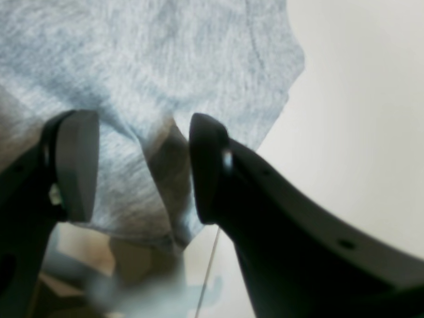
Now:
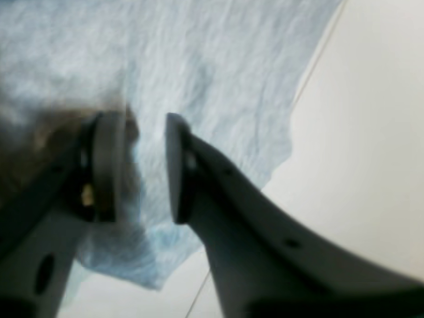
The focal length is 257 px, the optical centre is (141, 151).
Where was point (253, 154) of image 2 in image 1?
hidden
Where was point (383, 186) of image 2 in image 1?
[405, 178]
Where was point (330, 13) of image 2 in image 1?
out of view
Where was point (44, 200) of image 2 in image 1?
on the gripper
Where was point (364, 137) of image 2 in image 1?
[364, 119]
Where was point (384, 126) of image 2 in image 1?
[386, 102]
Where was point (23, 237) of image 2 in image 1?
on the gripper
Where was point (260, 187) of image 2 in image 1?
hidden
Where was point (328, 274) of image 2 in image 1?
on the gripper
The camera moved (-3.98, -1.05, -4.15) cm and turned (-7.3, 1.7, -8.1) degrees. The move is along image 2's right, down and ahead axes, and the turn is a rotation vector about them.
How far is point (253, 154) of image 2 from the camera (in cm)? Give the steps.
Same point in image 1: hidden, so can't triangulate
Estimated depth ≈ 17.7 cm
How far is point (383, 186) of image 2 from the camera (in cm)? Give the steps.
Same point in image 1: (405, 178)
Lens distortion: too large to triangulate
Estimated depth ≈ 23.4 cm
